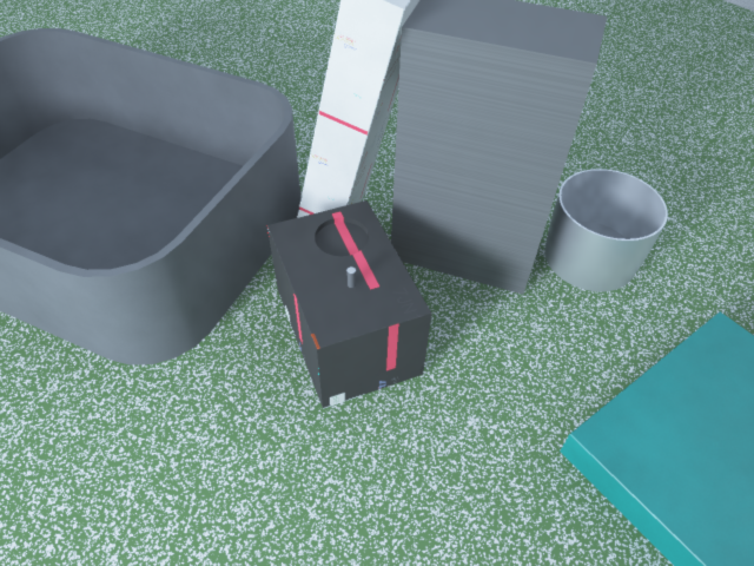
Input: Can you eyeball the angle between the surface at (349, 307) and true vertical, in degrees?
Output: 90 deg
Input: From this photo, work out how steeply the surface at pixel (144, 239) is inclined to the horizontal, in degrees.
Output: 0 deg
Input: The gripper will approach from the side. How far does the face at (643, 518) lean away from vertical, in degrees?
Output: 0 deg
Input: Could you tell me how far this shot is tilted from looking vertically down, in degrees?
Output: 40 deg
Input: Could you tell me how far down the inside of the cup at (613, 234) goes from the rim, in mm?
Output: 50 mm
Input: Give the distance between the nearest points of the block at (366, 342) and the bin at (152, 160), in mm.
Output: 23 mm
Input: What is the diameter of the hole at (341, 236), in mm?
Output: 34 mm
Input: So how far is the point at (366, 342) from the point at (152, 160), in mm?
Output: 298 mm
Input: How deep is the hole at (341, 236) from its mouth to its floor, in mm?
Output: 4 mm
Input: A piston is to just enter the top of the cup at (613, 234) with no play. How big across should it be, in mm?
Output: 71 mm
